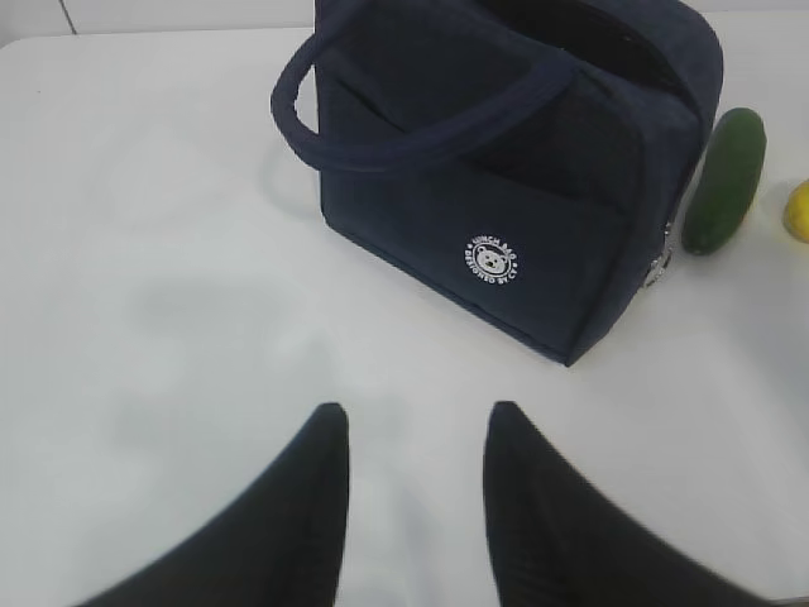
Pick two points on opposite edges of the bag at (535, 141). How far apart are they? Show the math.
Physical size ≈ 21.1 cm
Endpoints: (311, 36), (679, 209)
Size in the image = √((679 − 311)² + (209 − 36)²) = 407 px
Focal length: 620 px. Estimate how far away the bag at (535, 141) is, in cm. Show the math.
Depth = focal length × physical size / size in the image = 620 × 21.1 / 407 = 32.1 cm
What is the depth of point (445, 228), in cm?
36.8
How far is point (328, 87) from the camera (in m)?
0.374
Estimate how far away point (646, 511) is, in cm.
33.8
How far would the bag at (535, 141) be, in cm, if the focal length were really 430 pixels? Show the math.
Depth = focal length × physical size / size in the image = 430 × 21.1 / 407 = 22.3 cm
